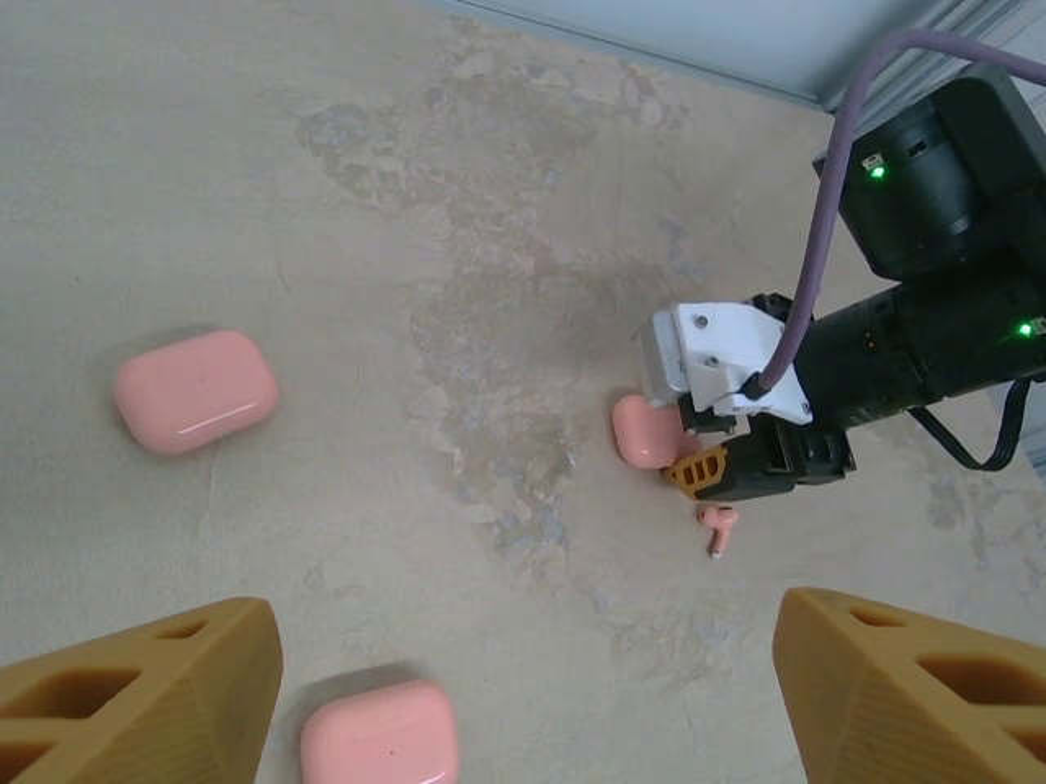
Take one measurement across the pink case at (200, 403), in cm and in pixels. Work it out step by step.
Physical size ≈ 4.4 cm
Opposite edges: (175, 343), (215, 438)
Apparent size = √((215 - 175)² + (438 - 343)²) = 103 px
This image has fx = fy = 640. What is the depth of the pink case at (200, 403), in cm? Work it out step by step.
Distance from the camera = focal length × physical size / apparent size = 640 × 4.4 / 103 = 27.3 cm
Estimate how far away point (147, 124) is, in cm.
32.7
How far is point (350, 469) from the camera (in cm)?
30.0
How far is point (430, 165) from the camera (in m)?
0.410
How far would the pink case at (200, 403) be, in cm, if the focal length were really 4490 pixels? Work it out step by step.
Distance from the camera = focal length × physical size / apparent size = 4490 × 4.4 / 103 = 191.8 cm
